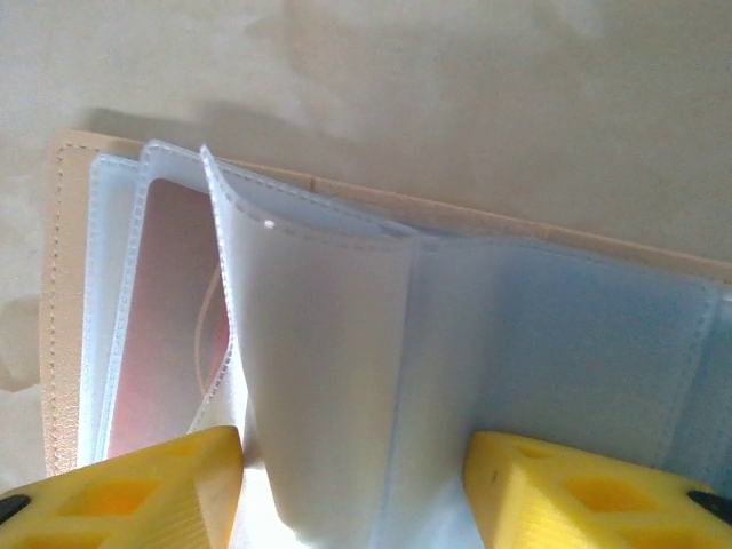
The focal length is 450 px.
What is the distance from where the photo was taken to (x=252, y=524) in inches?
3.71

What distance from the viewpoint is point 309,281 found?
0.242ft

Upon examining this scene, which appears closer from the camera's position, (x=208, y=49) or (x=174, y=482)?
(x=174, y=482)

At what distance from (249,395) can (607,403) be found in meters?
0.066

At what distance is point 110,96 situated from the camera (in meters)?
0.097

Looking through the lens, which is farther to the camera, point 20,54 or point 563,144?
point 20,54

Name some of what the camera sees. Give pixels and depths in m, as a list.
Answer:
- lifted sleeve (320, 378): 0.078 m

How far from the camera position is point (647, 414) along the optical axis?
0.261ft

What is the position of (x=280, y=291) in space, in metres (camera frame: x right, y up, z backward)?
(-0.014, -0.002, -0.075)

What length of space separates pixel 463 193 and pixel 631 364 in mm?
43

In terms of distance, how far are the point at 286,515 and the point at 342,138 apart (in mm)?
74

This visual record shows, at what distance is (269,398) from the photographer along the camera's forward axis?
0.080 metres

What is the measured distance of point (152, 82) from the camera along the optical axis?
9.4 cm

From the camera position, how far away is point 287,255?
0.073 metres

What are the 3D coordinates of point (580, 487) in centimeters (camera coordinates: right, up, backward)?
(3.3, -3.2, -6.9)

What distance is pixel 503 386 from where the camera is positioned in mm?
83
